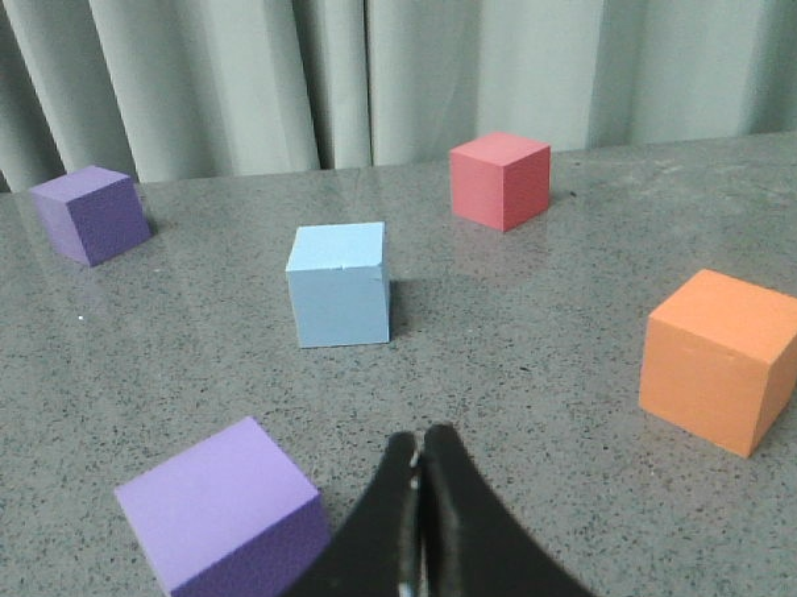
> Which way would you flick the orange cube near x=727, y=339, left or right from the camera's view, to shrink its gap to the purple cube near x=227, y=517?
left
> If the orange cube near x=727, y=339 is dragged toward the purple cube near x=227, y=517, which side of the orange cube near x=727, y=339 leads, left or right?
left
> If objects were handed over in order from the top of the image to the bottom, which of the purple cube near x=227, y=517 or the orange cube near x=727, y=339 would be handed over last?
the purple cube
